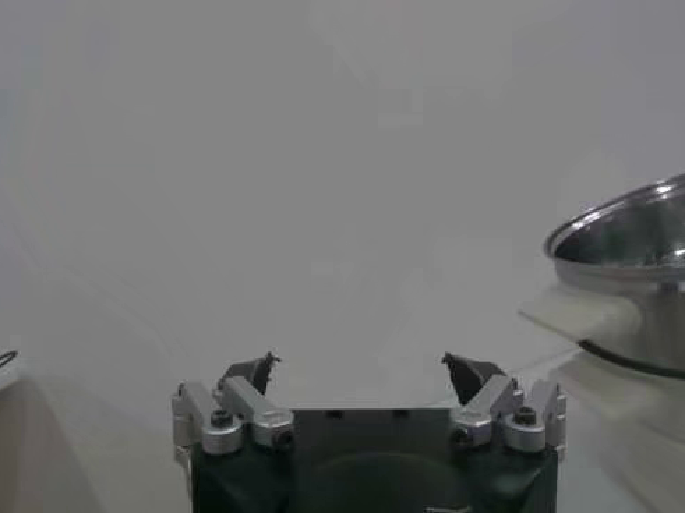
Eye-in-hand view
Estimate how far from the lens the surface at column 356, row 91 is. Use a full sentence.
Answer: The camera's distance to the surface at column 356, row 91 comes out to 596 millimetres.
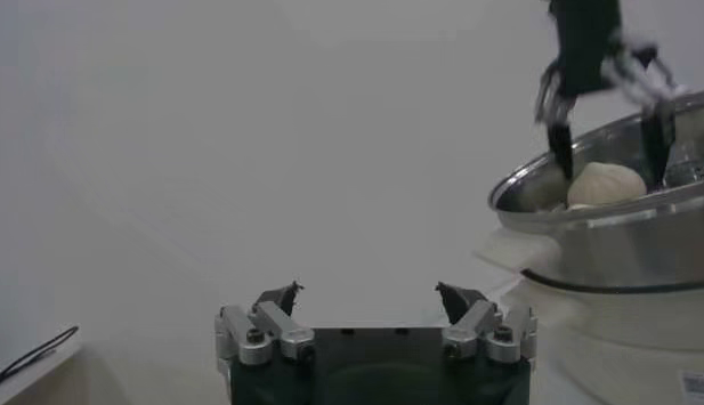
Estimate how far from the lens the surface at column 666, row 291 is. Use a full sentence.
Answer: The camera's distance to the surface at column 666, row 291 comes out to 262 millimetres.
